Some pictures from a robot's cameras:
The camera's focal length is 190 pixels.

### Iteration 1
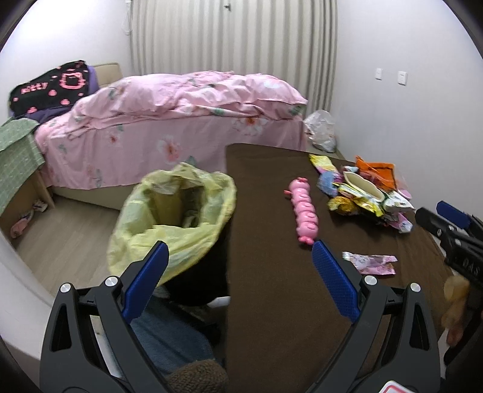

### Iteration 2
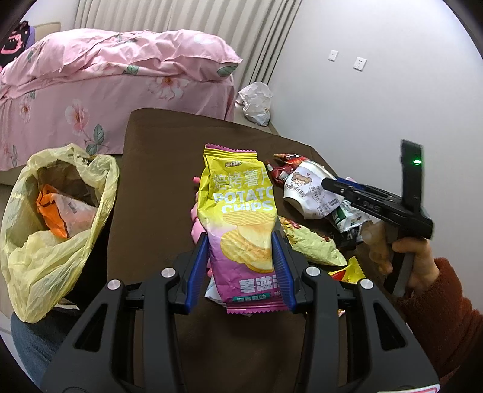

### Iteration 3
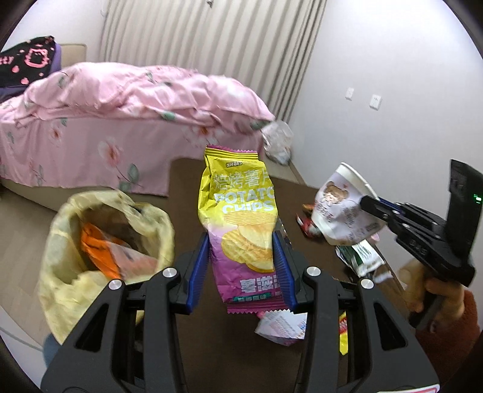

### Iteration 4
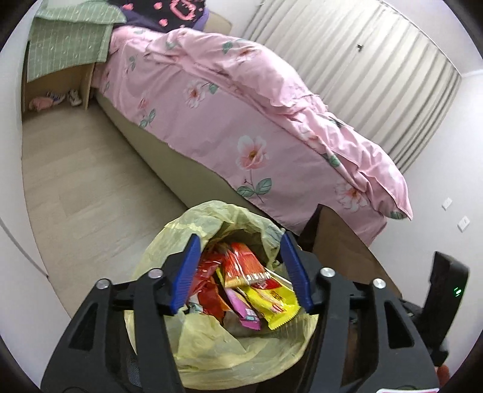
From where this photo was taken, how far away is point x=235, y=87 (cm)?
50 cm
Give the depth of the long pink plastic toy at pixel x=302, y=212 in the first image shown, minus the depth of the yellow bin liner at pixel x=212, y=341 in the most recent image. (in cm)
16 cm
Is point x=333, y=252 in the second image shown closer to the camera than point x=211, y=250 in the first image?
Yes
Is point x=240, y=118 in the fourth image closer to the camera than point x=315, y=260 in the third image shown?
No
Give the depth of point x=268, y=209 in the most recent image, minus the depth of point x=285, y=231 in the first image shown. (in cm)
31 cm
